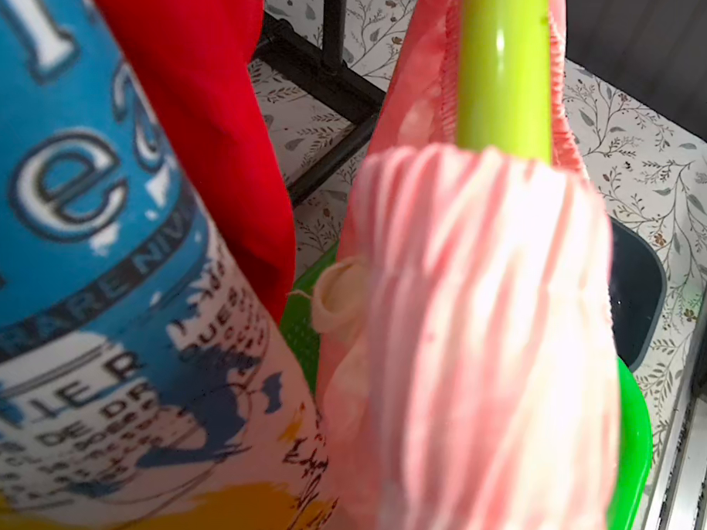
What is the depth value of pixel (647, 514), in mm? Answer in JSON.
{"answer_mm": 400}
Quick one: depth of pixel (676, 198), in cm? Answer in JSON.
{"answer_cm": 57}
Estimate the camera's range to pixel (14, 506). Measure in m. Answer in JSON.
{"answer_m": 0.13}
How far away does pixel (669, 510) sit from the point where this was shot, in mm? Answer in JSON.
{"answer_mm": 401}
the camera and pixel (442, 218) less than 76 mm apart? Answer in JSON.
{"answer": true}
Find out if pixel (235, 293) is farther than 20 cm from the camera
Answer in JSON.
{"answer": false}
